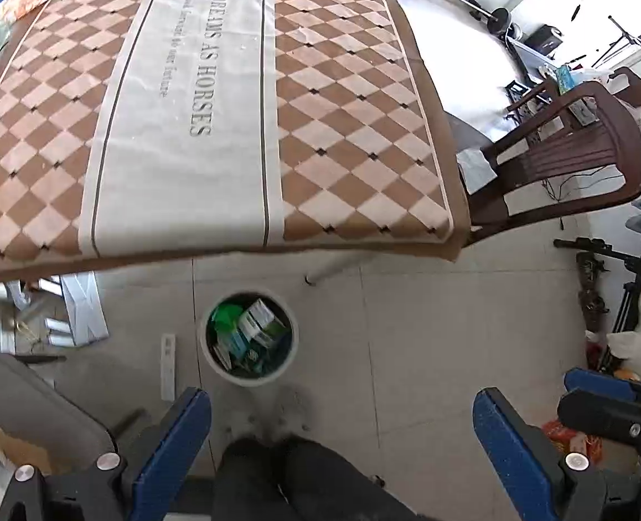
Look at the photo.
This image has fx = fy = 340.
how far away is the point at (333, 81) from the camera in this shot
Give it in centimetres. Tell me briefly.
50.3 cm, roughly.
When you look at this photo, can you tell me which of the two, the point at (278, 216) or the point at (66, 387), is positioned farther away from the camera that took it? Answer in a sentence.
The more distant is the point at (66, 387).
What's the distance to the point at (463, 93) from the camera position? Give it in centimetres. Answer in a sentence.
The depth is 175.7 cm.
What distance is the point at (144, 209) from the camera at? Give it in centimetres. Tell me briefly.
Close to 37.0 cm.
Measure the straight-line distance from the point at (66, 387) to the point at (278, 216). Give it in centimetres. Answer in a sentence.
The distance is about 95.4 cm.
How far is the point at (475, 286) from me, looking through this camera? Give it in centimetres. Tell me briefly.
About 134.6 cm.
